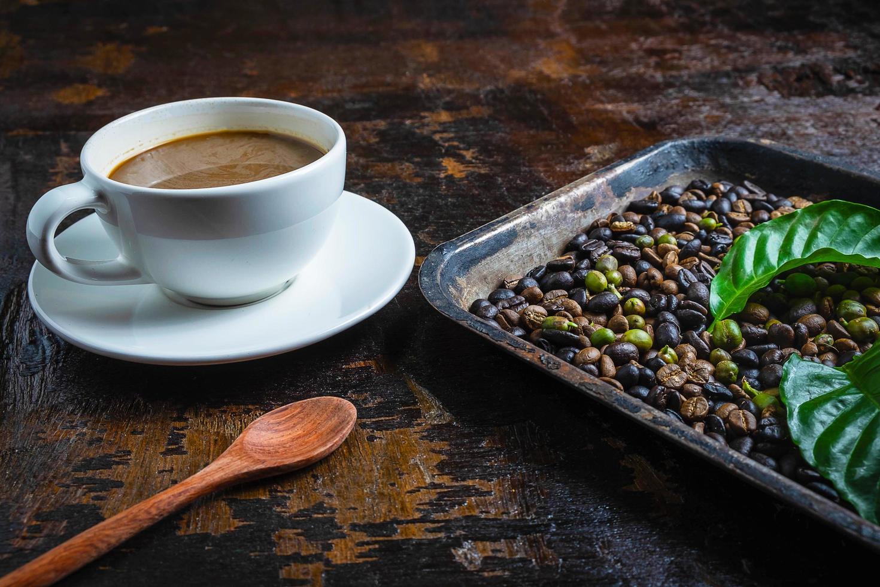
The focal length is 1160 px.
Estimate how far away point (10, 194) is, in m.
0.577
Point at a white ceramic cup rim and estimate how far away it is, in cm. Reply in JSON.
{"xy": [215, 190], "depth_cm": 40.7}
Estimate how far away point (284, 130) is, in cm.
48.1
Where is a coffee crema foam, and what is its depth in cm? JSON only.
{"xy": [215, 160], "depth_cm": 46.3}
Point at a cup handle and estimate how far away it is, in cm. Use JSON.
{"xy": [70, 265], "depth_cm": 42.6}
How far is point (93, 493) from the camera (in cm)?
38.5
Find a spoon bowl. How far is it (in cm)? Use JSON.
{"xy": [291, 436], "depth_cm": 39.8}
